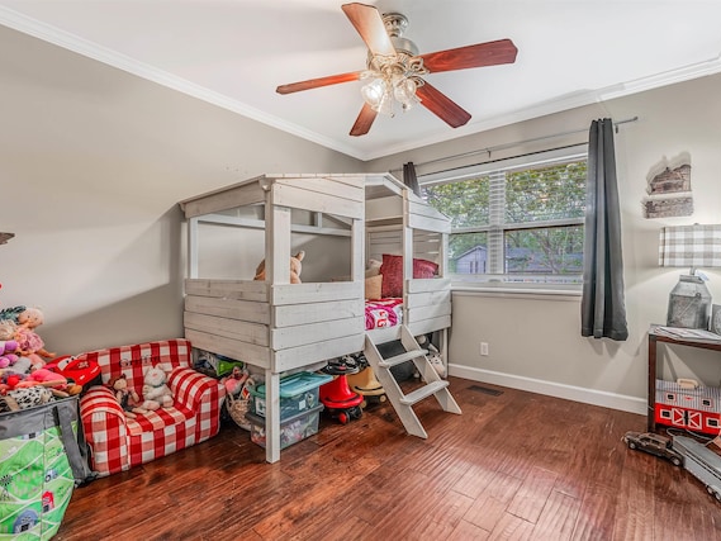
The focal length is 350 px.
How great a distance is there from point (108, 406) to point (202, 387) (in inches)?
19.3

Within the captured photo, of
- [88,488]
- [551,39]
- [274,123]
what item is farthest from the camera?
[274,123]

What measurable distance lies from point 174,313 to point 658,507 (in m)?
3.11

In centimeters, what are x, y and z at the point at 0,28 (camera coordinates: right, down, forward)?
(-203, -136, 200)

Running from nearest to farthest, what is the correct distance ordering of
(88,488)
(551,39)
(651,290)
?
(88,488), (551,39), (651,290)

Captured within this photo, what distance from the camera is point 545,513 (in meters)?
1.60

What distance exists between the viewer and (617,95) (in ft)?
9.03

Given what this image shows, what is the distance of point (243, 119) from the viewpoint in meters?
3.15

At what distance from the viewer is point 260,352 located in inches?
82.3

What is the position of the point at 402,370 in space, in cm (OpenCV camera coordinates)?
(41, 99, 349)

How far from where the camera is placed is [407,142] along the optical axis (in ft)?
13.0

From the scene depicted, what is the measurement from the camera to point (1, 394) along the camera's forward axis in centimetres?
159

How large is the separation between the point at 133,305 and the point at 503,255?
124 inches

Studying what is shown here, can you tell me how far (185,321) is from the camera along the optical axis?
274 cm

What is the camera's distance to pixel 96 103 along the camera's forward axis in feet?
7.68

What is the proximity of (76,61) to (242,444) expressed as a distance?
104 inches

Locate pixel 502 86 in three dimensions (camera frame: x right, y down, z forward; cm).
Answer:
(110, -142, 273)

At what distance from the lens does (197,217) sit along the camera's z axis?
8.76 feet

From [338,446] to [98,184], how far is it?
2.32 m

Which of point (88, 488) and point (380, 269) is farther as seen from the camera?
point (380, 269)

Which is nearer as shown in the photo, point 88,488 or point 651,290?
point 88,488

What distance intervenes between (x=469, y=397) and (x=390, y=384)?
101 centimetres
